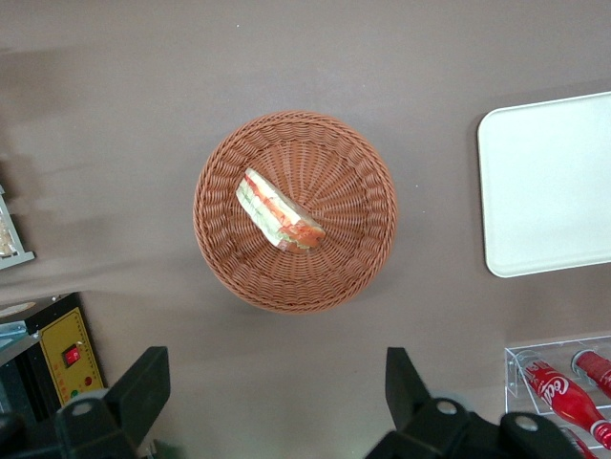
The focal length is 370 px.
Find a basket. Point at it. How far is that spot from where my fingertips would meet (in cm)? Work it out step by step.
Where the fingertips would meet: pixel (280, 353), depth ≈ 16.3 cm
Basket: pixel (334, 162), depth ≈ 56.3 cm
Ahead = object depth - fingertip depth = 56.3 - 16.3 = 40.0 cm
Right of the fingertips ≈ 5.2 cm
Down from the fingertips ≈ -16.2 cm
Straight-line distance = √(ahead² + right² + down²) = √(40.0² + 5.2² + (-16.2)²) = 43.5 cm
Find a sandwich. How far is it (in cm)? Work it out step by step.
Pixel: (278, 211)
Edges: (260, 231), (288, 199)
Apparent span = √((288 - 260)² + (231 - 199)²) = 43 px
Real span ≈ 5.7 cm
Distance from the camera = focal length · real span / apparent span = 370 · 5.7 / 43 = 49.0 cm
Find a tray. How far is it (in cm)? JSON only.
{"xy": [554, 181], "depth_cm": 57.8}
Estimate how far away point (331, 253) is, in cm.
58.9
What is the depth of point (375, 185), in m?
0.544
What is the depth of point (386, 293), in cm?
61.4
